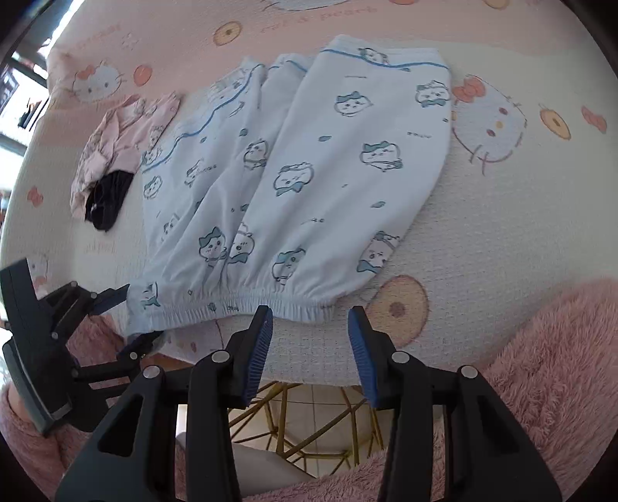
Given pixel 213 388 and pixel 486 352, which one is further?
pixel 486 352

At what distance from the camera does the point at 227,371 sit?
0.071 m

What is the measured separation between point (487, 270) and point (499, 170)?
12.0cm

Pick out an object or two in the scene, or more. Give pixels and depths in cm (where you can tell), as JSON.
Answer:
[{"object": "pink garment", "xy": [116, 143]}, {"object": "pink Hello Kitty tablecloth", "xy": [502, 216], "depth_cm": 18.7}]

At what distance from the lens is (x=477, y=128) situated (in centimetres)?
20.5

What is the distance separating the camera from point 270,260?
22.0 cm

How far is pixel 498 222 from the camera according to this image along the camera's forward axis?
0.617ft

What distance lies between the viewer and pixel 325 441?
74.7 centimetres

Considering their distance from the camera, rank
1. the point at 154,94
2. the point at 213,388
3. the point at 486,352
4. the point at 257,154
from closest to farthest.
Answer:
the point at 213,388 → the point at 486,352 → the point at 257,154 → the point at 154,94

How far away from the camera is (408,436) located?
43 mm

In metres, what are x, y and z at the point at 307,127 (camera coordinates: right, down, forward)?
(-0.001, -0.137, 0.230)

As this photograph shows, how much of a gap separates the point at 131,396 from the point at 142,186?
1.288 feet

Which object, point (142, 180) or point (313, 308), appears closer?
point (313, 308)

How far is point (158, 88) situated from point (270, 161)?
499 millimetres

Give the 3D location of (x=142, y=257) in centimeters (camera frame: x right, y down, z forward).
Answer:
(-25.2, 0.4, 30.0)

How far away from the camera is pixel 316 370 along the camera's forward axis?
21.4 cm

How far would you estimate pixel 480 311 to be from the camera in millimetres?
180

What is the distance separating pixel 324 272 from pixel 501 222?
19.7 cm
